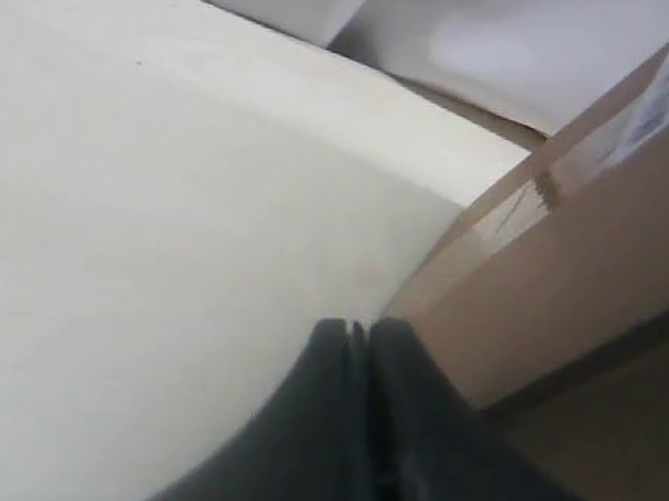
How far into the scene is pixel (137, 271), counting from the camera in millimetres? Answer: 250 mm from the camera.
How far into the scene is pixel (358, 156), counting from the camera in millimetres? Answer: 326 mm from the camera.
How far into the scene is pixel (471, 433), counting from the camera in millimetres? Answer: 84 mm from the camera.
How far into the scene is pixel (494, 437), counting from the camera in millimetres? Answer: 84 mm from the camera.
How far into the scene is pixel (270, 229), counting from the camera in millimetres? Answer: 284 mm from the camera.
How far into the scene is pixel (17, 200), counting from the camera in millimetres? Answer: 242 mm from the camera.
